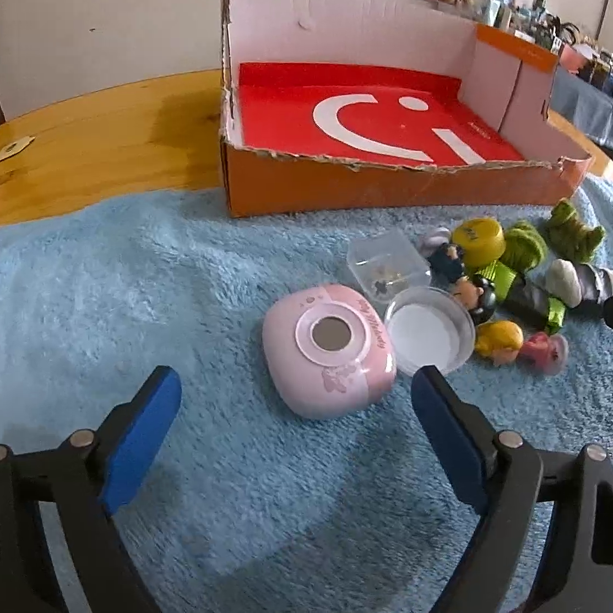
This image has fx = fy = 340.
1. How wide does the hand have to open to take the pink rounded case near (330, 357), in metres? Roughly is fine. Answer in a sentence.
The physical width of the pink rounded case near (330, 357) comes out to 0.05 metres.
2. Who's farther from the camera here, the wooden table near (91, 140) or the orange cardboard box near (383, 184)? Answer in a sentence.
Of the wooden table near (91, 140) and the orange cardboard box near (383, 184), the more distant from the viewpoint is the wooden table.
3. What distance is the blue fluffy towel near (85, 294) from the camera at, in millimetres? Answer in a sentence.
The blue fluffy towel near (85, 294) lies at roughly 151 millimetres from the camera.
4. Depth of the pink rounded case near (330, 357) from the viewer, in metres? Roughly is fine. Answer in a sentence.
From the lens, the pink rounded case near (330, 357) is about 0.11 metres away.
